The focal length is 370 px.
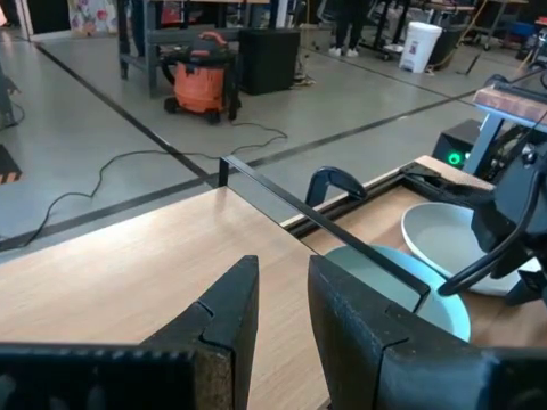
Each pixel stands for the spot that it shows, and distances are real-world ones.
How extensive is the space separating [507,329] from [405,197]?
0.949 ft

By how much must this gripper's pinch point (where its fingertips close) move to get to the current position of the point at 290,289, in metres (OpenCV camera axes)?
(0.007, 0.039, 0.146)

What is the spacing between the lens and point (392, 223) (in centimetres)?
61.1

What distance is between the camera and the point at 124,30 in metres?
3.455

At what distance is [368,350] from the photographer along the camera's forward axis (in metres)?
0.065

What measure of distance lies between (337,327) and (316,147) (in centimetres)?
283.9

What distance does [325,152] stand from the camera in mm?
2826

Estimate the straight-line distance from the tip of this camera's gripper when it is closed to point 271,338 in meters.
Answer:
0.127

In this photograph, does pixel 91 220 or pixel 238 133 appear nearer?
pixel 91 220

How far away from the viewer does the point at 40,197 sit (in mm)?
1899

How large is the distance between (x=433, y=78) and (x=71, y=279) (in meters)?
5.845

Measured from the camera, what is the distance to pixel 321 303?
8.8cm

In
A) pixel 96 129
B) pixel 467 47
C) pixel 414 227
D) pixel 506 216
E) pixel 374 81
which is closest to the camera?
pixel 506 216

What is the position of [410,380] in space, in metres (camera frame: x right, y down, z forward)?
(0.019, 0.025, 0.052)

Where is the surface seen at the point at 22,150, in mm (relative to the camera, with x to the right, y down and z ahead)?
(-1596, -344, 2248)

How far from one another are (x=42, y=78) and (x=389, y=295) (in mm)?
3923

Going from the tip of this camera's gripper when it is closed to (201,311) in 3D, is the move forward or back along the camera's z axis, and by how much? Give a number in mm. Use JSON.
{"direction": "back", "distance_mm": 41}

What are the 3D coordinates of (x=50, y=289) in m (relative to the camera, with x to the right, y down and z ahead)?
(-0.141, 0.054, 0.224)

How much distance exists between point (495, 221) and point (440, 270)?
0.137 meters

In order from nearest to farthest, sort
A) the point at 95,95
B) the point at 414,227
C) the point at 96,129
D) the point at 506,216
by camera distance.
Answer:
the point at 506,216
the point at 414,227
the point at 96,129
the point at 95,95

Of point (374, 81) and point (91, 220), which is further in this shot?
point (374, 81)

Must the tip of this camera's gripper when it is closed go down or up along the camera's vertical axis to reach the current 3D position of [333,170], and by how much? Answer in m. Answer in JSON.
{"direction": "up", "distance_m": 0.079}

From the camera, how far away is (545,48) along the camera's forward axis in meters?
2.510

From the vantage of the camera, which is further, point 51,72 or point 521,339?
point 51,72

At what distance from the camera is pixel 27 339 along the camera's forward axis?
195 millimetres

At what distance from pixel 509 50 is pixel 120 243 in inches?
275.28

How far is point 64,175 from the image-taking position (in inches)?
82.32
